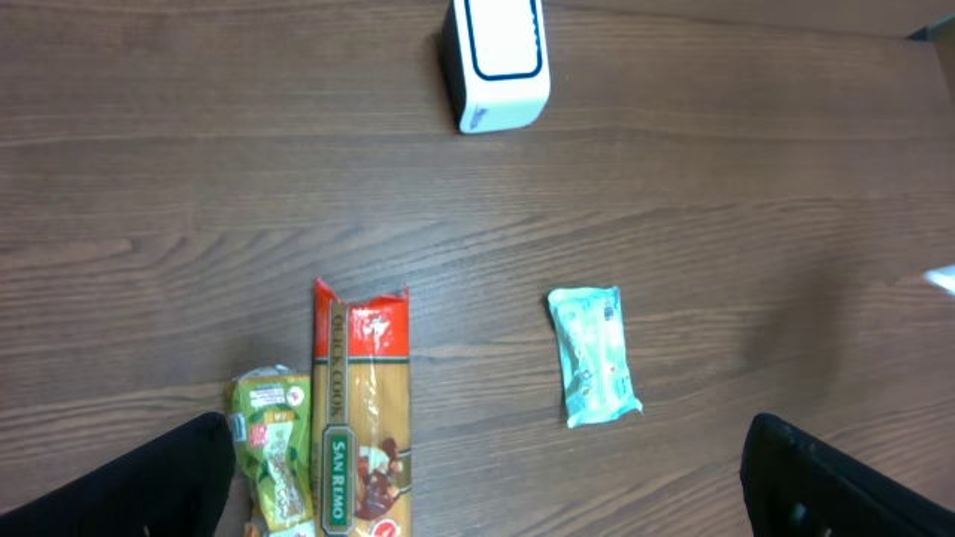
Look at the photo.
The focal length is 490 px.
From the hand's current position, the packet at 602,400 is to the right.
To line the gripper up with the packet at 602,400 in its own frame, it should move 0.119 m to the right and 0.250 m down.
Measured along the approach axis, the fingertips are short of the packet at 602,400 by 0.298 m.
